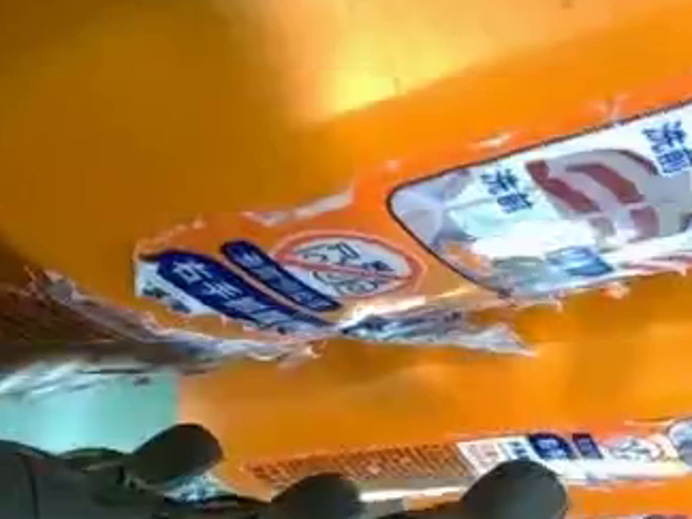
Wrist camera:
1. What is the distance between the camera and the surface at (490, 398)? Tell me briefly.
Approximately 8 inches.
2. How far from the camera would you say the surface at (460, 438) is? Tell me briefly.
About 9 inches from the camera.
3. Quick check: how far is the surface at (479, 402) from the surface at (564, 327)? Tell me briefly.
~1 inch
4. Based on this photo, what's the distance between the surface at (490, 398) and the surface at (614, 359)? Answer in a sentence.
The distance is about 1 inch.
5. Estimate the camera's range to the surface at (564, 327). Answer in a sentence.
It's about 8 inches away.
